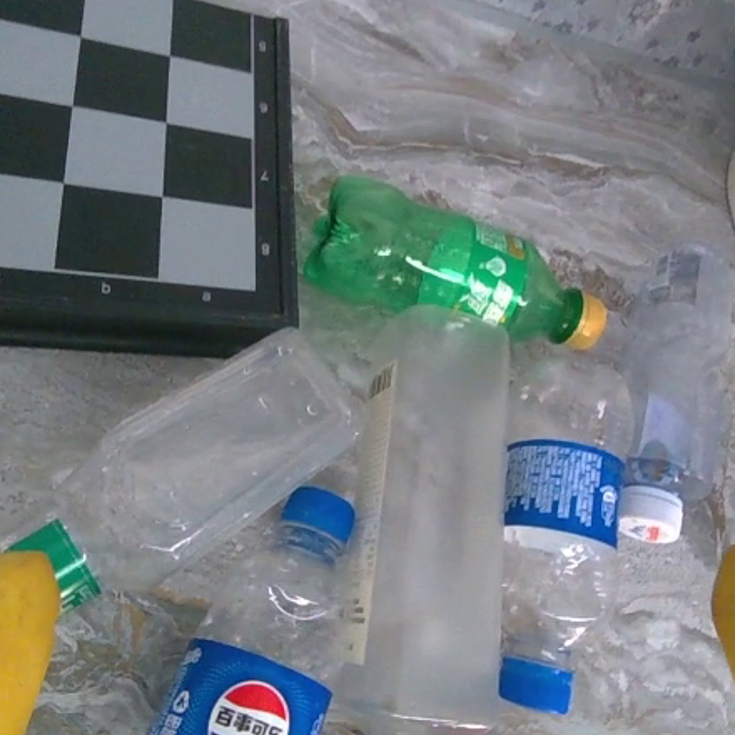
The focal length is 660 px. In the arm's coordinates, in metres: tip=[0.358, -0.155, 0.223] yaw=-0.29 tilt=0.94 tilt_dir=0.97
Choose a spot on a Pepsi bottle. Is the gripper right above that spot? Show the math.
Pepsi bottle: pixel (261, 664)
Where the gripper would land: (201, 619)
Error right in the image ≈ 0.019 m
Error up in the image ≈ -0.014 m
Image right, in the arm's axes = (cos(yaw), sin(yaw)) = (cos(-0.29), sin(-0.29)) = (0.958, -0.286)
Image up, in the arm's axes = (-sin(yaw), cos(yaw)) = (0.286, 0.958)
Move = error right · image right + error up · image up = 0.019 · (0.958, -0.286) + (-0.014) · (0.286, 0.958) = (0.014, -0.019) m
New position = tip + move = (0.358, -0.155) + (0.014, -0.019) = (0.372, -0.174) m
Distance to move = √(0.014² + (-0.019)²) = 0.024 m
Lined up (within 0.02 m)? 0.024 ≥ 0.02, so no
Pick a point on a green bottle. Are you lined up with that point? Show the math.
Green bottle: pixel (395, 254)
Where the gripper would land: (201, 619)
Error right in the image ≈ 0.069 m
Error up in the image ≈ 0.158 m
Image right, in the arm's axes = (cos(yaw), sin(yaw)) = (cos(-0.29), sin(-0.29)) = (0.958, -0.286)
Image up, in the arm's axes = (-sin(yaw), cos(yaw)) = (0.286, 0.958)
Move = error right · image right + error up · image up = 0.069 · (0.958, -0.286) + 0.158 · (0.286, 0.958) = (0.111, 0.132) m
New position = tip + move = (0.358, -0.155) + (0.111, 0.132) = (0.469, -0.023) m
Distance to move = √(0.111² + 0.132²) = 0.172 m
Lined up (within 0.02 m)? 0.172 ≥ 0.02, so no
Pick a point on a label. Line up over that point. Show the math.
Label: pixel (233, 694)
Where the gripper would land: (201, 619)
Error right in the image ≈ 0.010 m
Error up in the image ≈ -0.023 m
Image right, in the arm's axes = (cos(yaw), sin(yaw)) = (cos(-0.29), sin(-0.29)) = (0.958, -0.286)
Image up, in the arm's axes = (-sin(yaw), cos(yaw)) = (0.286, 0.958)
Move = error right · image right + error up · image up = 0.010 · (0.958, -0.286) + (-0.023) · (0.286, 0.958) = (0.003, -0.025) m
New position = tip + move = (0.358, -0.155) + (0.003, -0.025) = (0.361, -0.180) m
Distance to move = √(0.003² + (-0.025)²) = 0.025 m
Lined up before moving (within 0.02 m)? 0.025 ≥ 0.02, so no
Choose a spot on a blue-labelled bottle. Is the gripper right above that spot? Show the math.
Blue-labelled bottle: pixel (570, 406)
Where the gripper would land: (201, 619)
Error right in the image ≈ 0.158 m
Error up in the image ≈ 0.095 m
Image right, in the arm's axes = (cos(yaw), sin(yaw)) = (cos(-0.29), sin(-0.29)) = (0.958, -0.286)
Image up, in the arm's axes = (-sin(yaw), cos(yaw)) = (0.286, 0.958)
Move = error right · image right + error up · image up = 0.158 · (0.958, -0.286) + 0.095 · (0.286, 0.958) = (0.179, 0.046) m
New position = tip + move = (0.358, -0.155) + (0.179, 0.046) = (0.537, -0.109) m
Distance to move = √(0.179² + 0.046²) = 0.185 m
Lined up (within 0.02 m)? 0.185 ≥ 0.02, so no
